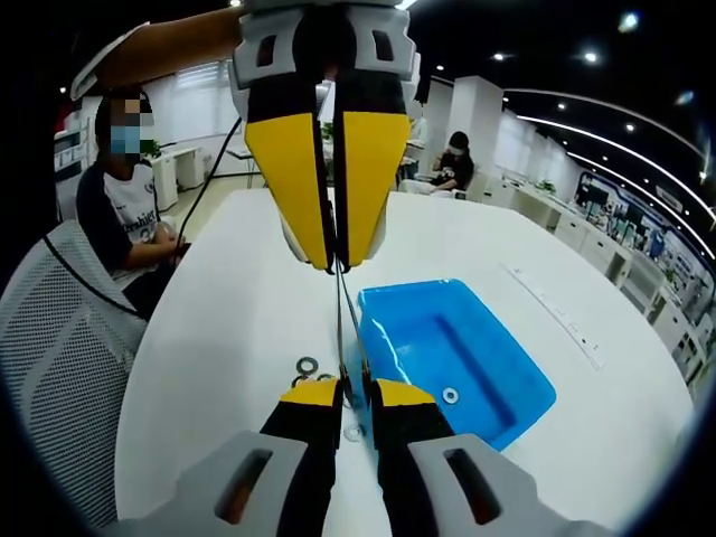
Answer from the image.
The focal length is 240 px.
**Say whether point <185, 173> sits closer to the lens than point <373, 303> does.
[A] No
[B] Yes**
[A]

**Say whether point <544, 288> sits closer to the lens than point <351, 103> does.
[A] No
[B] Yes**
[A]

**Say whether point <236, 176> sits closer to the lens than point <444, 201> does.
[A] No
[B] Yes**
[A]

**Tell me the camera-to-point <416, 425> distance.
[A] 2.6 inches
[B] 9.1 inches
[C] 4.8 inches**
[A]

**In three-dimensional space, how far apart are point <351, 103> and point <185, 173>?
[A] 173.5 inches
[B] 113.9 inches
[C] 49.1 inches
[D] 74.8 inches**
[A]

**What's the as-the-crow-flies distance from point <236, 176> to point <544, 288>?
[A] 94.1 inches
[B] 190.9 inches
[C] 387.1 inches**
[B]

